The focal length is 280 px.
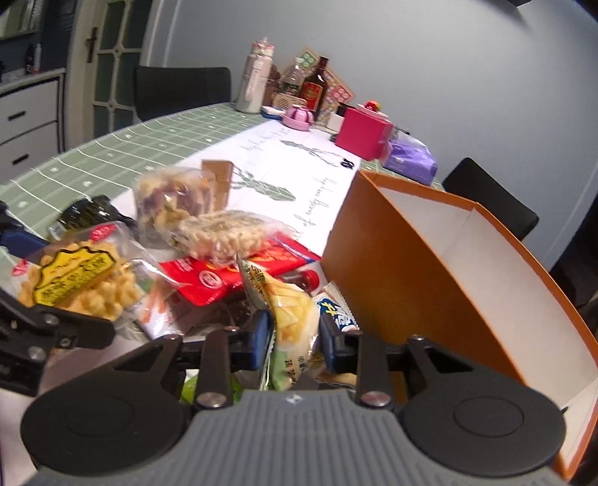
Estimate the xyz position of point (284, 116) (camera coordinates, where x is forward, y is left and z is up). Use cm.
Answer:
(77.5, 3.2, 40.9)

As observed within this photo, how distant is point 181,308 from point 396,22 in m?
1.110

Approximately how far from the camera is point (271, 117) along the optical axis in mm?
818

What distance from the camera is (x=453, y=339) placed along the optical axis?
0.460 ft

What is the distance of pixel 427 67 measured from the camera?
77.3 centimetres

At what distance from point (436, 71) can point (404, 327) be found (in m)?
1.025

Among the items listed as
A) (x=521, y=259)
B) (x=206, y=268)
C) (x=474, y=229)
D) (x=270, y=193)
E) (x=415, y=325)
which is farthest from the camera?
(x=270, y=193)

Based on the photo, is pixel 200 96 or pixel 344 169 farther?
pixel 200 96

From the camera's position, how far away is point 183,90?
72.1 cm

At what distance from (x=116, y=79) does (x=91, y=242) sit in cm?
171.5

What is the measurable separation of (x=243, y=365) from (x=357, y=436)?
0.056 meters

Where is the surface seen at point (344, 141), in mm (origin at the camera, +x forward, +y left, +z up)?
(738, -138, 312)

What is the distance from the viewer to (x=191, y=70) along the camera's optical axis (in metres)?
0.729

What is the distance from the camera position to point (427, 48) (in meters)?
0.730

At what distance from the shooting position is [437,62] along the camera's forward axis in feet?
2.460

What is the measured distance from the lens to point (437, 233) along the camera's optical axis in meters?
0.343

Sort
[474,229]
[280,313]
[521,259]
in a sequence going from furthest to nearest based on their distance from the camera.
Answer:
1. [474,229]
2. [521,259]
3. [280,313]

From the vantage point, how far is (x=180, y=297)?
0.211 metres

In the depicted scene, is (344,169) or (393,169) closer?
(344,169)

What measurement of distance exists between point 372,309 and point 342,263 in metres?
0.064

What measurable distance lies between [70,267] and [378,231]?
218mm

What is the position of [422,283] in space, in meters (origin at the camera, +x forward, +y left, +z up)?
(0.169, -0.083, -0.020)
